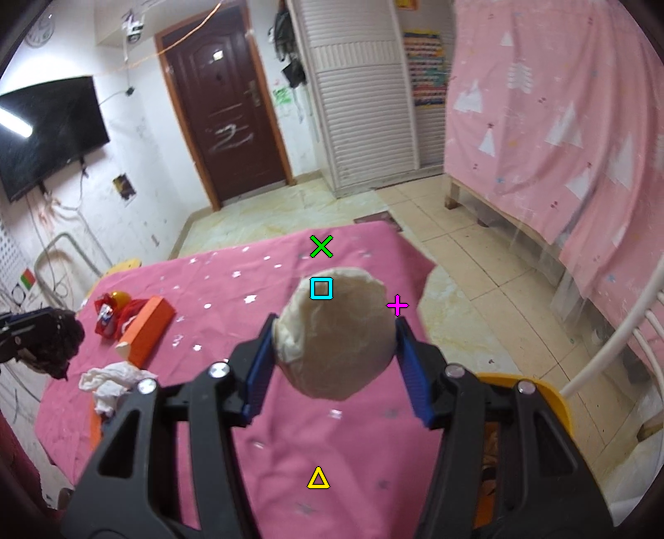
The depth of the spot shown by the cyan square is ten centimetres.
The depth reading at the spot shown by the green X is thirty centimetres.
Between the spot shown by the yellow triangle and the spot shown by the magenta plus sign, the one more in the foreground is the spot shown by the yellow triangle.
